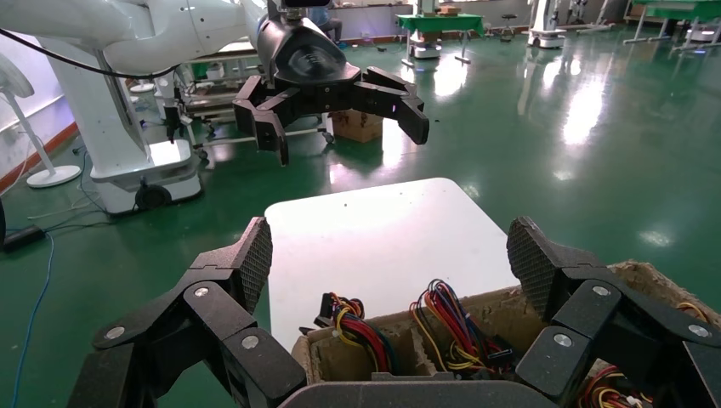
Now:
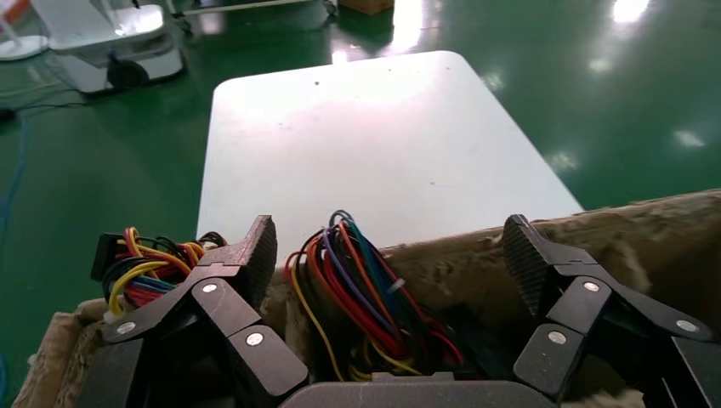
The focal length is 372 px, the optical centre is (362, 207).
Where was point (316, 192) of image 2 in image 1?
[361, 289]
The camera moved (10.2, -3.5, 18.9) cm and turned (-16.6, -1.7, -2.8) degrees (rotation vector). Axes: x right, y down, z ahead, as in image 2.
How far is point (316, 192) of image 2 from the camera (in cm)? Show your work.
In image 1: (361, 289)
Lens distortion: small
With the camera's turn undone = (361, 289) rotated by (16.6, 1.7, 2.8) degrees = (371, 180)
Shift in x = 371 - 316 = 55 px
Pixels from centre = 371 - 362 = 9 px
Depth = (focal length × move right - pixels from centre × move ahead) / shift = (372 × 10.2 - 9 × 18.9) / 55 = (3794.4 - 170.1) / 55 = 3624.3 / 55 = 65.9 cm
